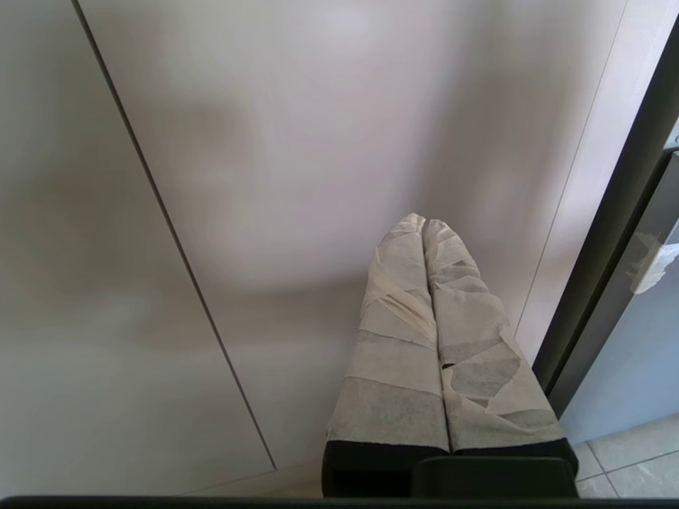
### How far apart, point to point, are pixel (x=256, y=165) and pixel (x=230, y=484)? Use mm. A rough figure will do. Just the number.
726

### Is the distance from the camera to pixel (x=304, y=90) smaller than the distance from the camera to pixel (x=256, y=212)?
Yes.

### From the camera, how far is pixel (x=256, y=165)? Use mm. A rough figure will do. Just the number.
433

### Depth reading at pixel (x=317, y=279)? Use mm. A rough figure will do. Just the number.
558

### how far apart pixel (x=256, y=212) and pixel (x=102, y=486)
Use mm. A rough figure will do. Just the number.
612

